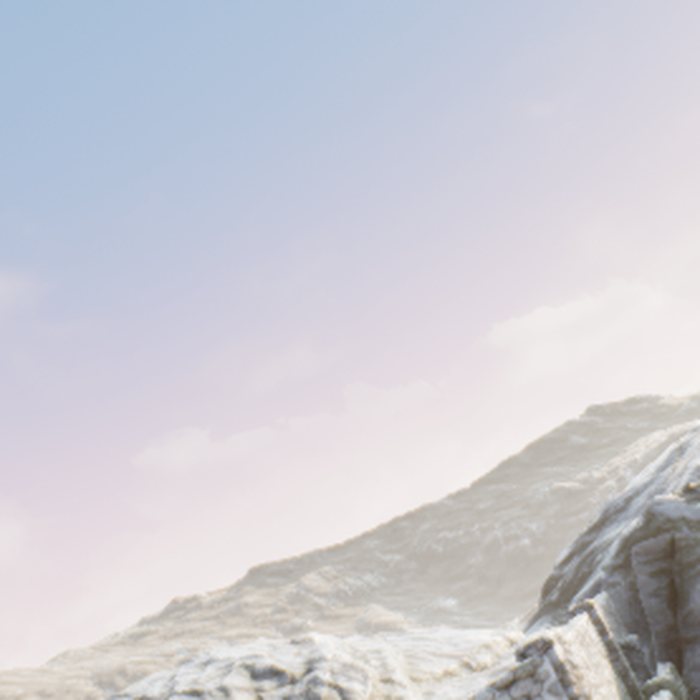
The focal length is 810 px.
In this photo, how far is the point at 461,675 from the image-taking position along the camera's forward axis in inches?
929

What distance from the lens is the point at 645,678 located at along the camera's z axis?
1954 cm

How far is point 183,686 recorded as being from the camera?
2294 cm

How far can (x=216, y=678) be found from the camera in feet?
74.1

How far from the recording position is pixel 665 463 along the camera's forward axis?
30.3m

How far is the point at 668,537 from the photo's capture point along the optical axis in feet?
71.0

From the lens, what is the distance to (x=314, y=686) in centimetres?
2017

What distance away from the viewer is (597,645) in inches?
683

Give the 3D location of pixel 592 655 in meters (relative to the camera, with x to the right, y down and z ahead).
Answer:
(4.93, 6.13, 16.23)

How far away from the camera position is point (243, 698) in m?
20.8
